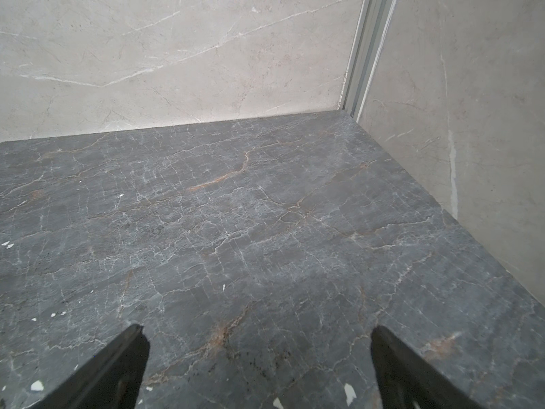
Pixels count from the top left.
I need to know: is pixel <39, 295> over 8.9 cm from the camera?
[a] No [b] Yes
b
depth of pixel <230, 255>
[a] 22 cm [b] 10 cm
a
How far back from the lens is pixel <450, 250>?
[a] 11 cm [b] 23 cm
b
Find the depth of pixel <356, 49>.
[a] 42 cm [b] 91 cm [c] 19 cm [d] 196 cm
a
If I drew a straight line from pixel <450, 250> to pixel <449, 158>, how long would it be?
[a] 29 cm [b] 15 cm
b
